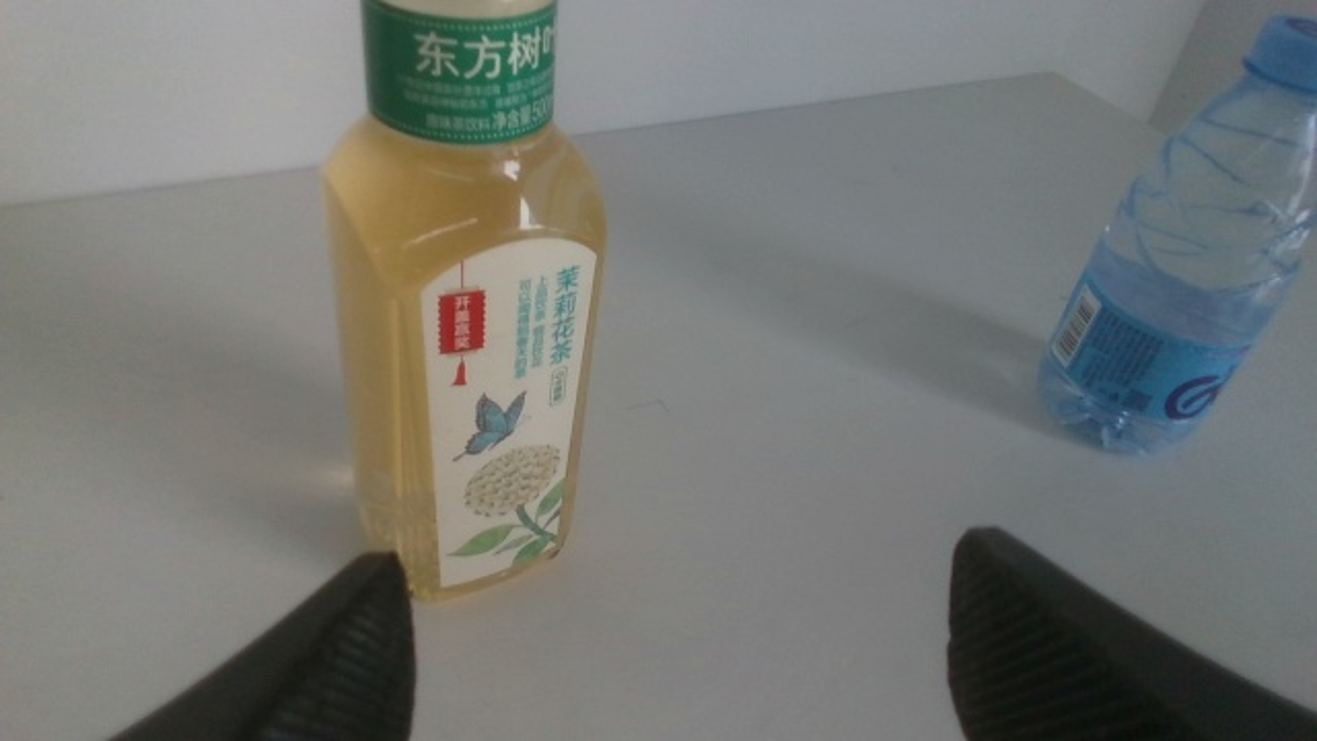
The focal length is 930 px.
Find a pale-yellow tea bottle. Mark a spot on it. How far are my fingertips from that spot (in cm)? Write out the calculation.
Where the fingertips would meet: pixel (697, 598), depth ≈ 11.9 cm
Pale-yellow tea bottle: pixel (464, 204), depth ≈ 20.5 cm
Forward = object depth - fingertip depth = 20.5 - 11.9 = 8.6 cm
Right of the fingertips ≈ -4.9 cm
Down from the fingertips ≈ -6.6 cm
Total distance = √(forward² + right² + down²) = √(8.6² + (-4.9)² + (-6.6)²) = 11.9 cm
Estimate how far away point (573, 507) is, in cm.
29.9
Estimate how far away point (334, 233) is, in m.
0.22
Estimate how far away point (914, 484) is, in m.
0.35
